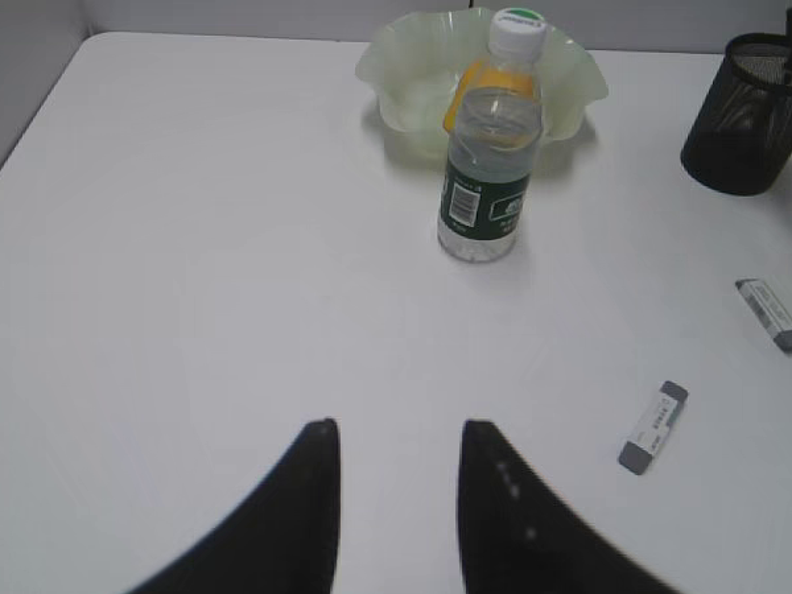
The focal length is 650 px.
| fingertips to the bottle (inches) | 12.6 |
